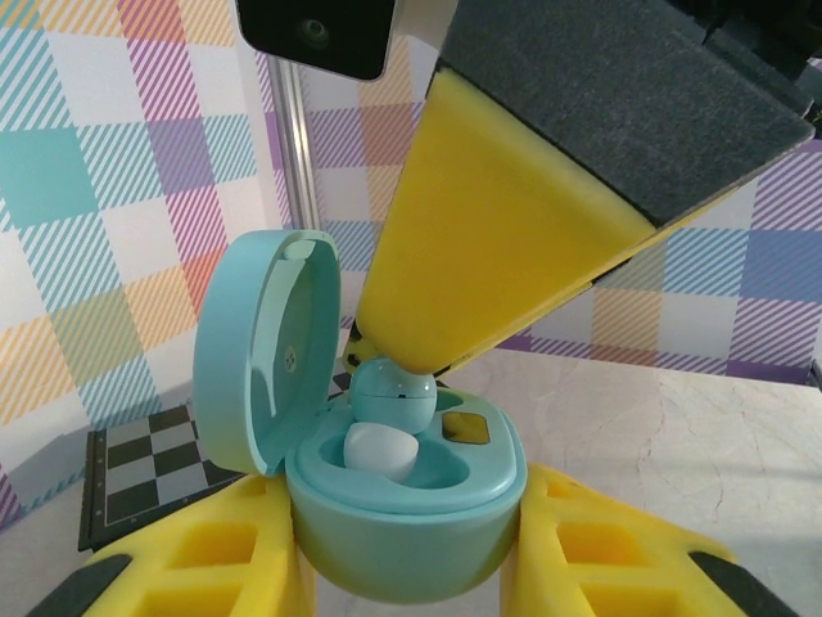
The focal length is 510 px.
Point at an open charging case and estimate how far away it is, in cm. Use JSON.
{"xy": [411, 516], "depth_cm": 7.5}
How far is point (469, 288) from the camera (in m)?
0.069
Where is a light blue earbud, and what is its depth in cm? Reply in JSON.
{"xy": [392, 395], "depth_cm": 9.3}
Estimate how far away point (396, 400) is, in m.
0.093
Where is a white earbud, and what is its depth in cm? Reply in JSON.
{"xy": [382, 450], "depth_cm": 8.5}
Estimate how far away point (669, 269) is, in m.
0.660
